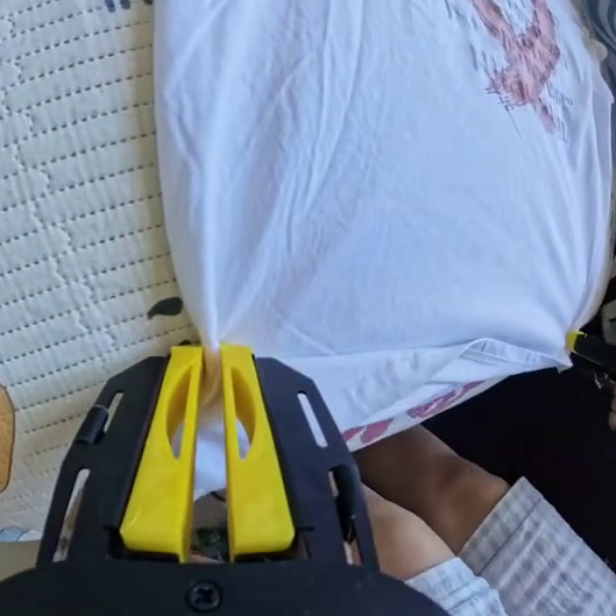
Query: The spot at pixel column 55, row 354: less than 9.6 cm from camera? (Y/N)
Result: N
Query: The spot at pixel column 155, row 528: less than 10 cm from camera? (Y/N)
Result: Y
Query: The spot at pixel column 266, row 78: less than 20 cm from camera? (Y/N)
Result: Y
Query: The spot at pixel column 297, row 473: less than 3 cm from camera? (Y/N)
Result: N
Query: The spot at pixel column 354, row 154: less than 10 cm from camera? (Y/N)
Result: N
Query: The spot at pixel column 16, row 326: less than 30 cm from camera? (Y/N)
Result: Y
